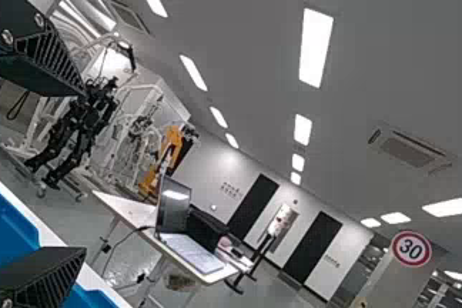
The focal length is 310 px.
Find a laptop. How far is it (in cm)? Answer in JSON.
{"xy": [176, 193], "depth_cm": 134.5}
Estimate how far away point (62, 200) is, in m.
3.201
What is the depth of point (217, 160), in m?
7.637
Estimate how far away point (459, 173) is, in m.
3.553
